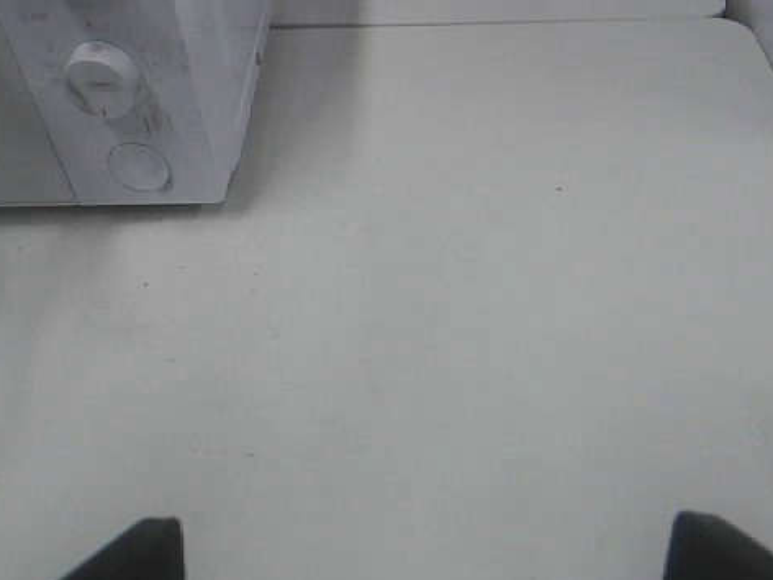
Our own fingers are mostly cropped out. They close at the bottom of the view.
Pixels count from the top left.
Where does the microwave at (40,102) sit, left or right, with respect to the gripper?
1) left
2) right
1) left
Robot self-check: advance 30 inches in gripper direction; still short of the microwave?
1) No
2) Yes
1) No
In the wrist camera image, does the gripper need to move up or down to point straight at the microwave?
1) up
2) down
1) up
